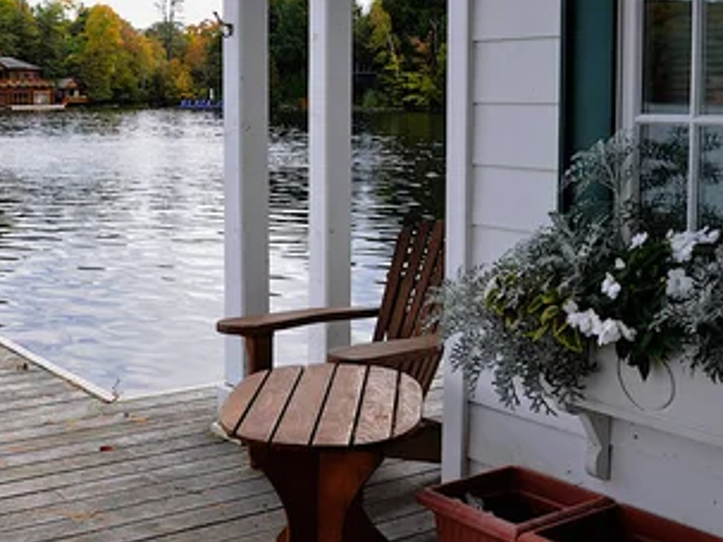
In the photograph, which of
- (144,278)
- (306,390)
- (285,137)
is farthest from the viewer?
(285,137)

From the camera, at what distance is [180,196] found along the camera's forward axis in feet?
67.9

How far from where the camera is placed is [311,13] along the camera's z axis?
4.21 m

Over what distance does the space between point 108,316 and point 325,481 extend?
6835 millimetres

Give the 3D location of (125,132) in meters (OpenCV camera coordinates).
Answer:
(-9.22, -5.39, 43.01)

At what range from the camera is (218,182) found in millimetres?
24389

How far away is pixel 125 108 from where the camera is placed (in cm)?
6219

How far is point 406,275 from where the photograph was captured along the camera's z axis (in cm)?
389

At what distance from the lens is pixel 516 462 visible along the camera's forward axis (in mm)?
2921

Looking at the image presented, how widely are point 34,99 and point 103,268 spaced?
56457 mm

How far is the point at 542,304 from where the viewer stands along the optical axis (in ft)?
7.85

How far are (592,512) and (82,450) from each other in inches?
76.8

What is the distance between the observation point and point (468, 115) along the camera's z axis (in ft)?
9.48

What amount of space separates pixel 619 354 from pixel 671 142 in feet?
1.61

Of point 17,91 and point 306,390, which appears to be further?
point 17,91

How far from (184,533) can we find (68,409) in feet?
4.49

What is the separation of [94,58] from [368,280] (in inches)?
2279

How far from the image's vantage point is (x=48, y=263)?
12.1 meters

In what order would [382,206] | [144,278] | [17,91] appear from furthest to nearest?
[17,91] → [382,206] → [144,278]

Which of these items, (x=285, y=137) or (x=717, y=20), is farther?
(x=285, y=137)

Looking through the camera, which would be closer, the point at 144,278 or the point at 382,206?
the point at 144,278

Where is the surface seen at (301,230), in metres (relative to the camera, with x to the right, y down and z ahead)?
(-0.81, -0.55, 15.14)

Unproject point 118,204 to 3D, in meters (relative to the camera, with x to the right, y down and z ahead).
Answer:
(-4.31, -1.18, 19.57)
